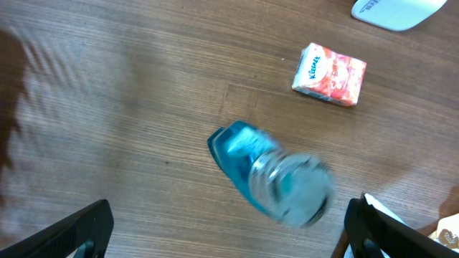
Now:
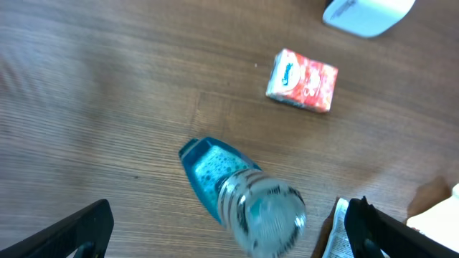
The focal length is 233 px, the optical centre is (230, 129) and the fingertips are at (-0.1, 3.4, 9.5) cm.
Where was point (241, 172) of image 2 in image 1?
[271, 151]
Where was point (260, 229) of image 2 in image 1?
[290, 198]
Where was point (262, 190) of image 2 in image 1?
[292, 164]
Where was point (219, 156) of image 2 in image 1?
[250, 137]
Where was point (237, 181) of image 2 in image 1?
[268, 158]
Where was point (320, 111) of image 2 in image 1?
[347, 104]
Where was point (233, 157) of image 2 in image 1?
[263, 138]
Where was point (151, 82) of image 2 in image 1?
[183, 73]
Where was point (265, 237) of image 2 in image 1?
[294, 206]
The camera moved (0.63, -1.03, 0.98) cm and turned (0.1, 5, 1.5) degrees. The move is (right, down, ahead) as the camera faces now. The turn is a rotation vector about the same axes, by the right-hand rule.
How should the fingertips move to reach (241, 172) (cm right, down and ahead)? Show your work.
Match in image 1: (271, 151)
Lens distortion: small
Corrected for the turn = (271, 151) rotated by (-0.1, -5, -1.5) degrees = (251, 150)
Disparity in y = 150 - 172 = -22 px
Pixels from centre = 150 - 129 = 21 px
Depth = (focal length × move down - pixels from centre × move ahead) / disparity = (233 × (-1.03) - 21 × 0.98) / (-22) = (-239.99 - 20.58) / (-22) = -260.57 / (-22) = 11.8 cm
Right of the camera = (x - centre x) × depth / focal length = (241 - 230) × 11.8 / 233 = 0.6 cm
Down from the camera = (y - centre y) × depth / focal length = (172 - 129) × 11.8 / 233 = 2.2 cm
From the fingertips = (right, down, depth) - fingertips = (0.6, 2.2, 11.8) - (-0.1, 3.4, 9.5) = (0.7, -1.2, 2.3) cm
Between the fingers? no
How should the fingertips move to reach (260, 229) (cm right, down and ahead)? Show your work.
Match in image 1: (290, 198)
Lens distortion: small
Corrected for the turn = (290, 198) rotated by (-0.1, -5, -1.5) degrees = (271, 196)
Disparity in y = 196 - 229 = -33 px
Pixels from centre = 196 - 129 = 67 px
Depth = (focal length × move down - pixels from centre × move ahead) / disparity = (233 × (-1.03) - 67 × 0.98) / (-33) = (-239.99 - 65.66) / (-33) = -305.65 / (-33) = 9.3 cm
Right of the camera = (x - centre x) × depth / focal length = (260 - 230) × 9.3 / 233 = 1.2 cm
Down from the camera = (y - centre y) × depth / focal length = (229 - 129) × 9.3 / 233 = 4.0 cm
From the fingertips = (right, down, depth) - fingertips = (1.2, 4.0, 9.3) - (-0.1, 3.4, 9.5) = (1.3, 0.6, -0.2) cm
Between the fingers? yes
